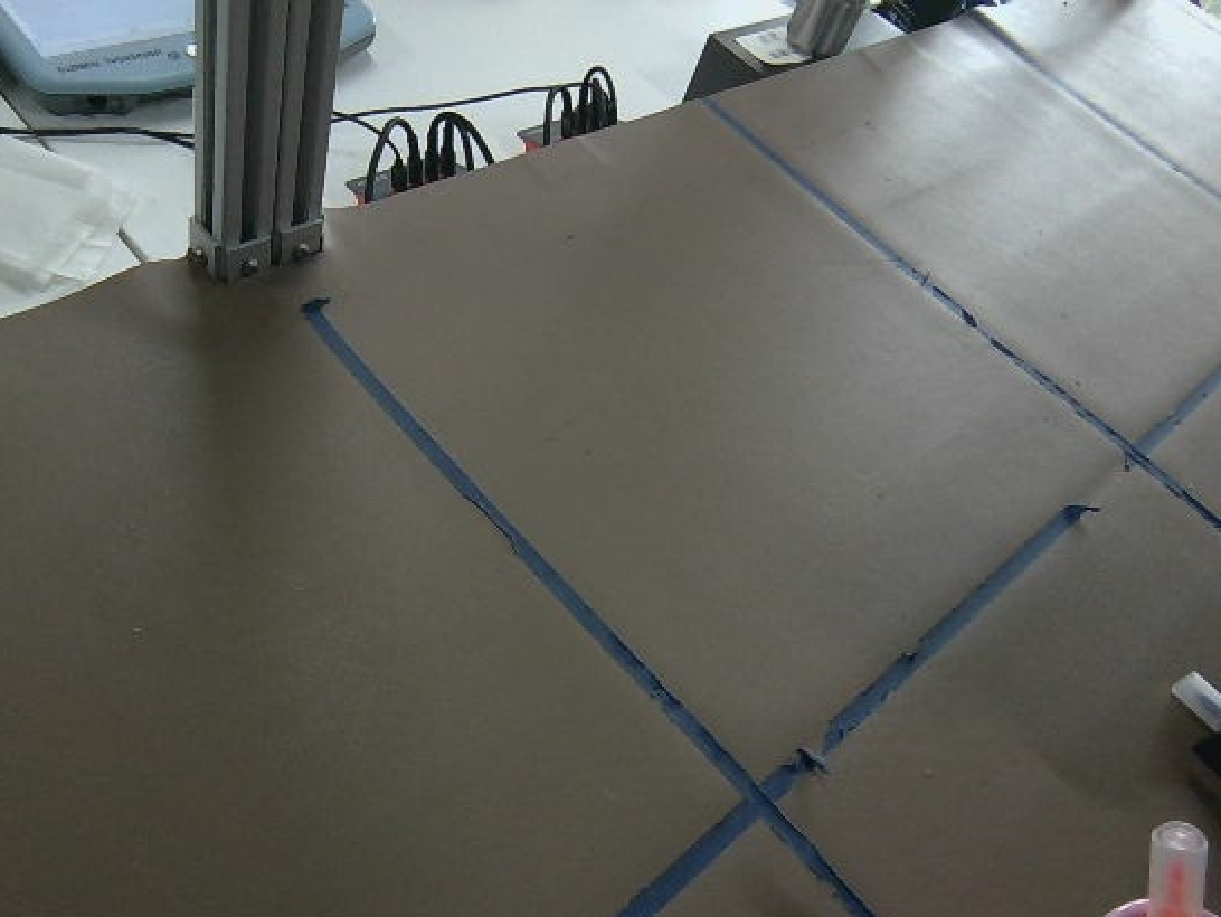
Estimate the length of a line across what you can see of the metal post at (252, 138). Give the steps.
Actual span ≈ 6.6 cm
Endpoints: (196, 137), (327, 141)
Apparent span = √((327 − 196)² + (141 − 137)²) = 131 px
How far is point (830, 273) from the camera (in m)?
0.70
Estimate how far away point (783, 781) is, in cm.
46.1
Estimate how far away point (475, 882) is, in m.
0.40
